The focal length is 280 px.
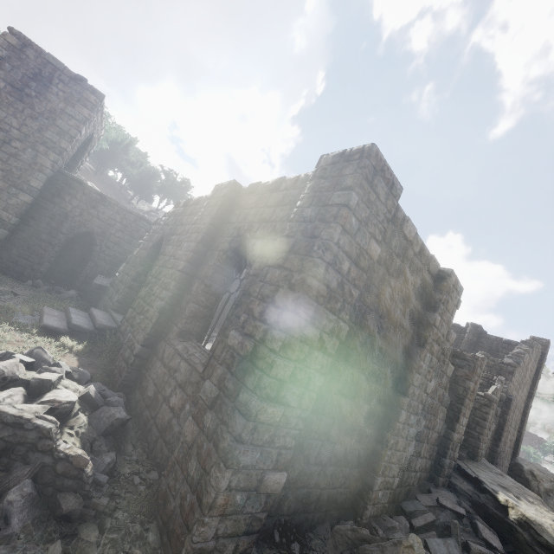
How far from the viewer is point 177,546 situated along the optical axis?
12.4 ft

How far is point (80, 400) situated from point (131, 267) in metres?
9.27

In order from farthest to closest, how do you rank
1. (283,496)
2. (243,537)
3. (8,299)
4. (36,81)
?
(36,81)
(8,299)
(283,496)
(243,537)

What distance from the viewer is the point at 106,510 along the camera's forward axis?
4078 mm

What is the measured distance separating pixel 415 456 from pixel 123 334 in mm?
10756

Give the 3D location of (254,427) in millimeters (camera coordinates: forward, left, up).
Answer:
(4031, 334, -2186)

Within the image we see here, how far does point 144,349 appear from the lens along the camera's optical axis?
773cm

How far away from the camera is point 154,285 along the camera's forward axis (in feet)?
33.7

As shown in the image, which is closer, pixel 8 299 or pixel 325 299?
pixel 325 299

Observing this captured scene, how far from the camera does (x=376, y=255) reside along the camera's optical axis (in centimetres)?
535

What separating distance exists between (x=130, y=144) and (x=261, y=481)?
7222cm

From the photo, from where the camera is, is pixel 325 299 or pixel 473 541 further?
pixel 473 541

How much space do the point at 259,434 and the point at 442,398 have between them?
856cm

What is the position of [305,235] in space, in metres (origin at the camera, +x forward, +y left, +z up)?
(4.98, -0.52, 0.75)

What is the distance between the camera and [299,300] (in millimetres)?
4340

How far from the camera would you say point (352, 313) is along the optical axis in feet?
18.4

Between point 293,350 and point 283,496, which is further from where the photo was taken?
point 283,496

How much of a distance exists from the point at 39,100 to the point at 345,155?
666 inches

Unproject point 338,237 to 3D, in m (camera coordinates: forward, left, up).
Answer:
(4.62, -1.03, 0.66)

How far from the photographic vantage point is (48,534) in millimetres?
3482

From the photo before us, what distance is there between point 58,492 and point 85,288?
50.1ft

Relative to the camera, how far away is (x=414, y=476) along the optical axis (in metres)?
9.16

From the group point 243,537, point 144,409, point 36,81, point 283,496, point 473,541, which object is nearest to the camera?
point 243,537
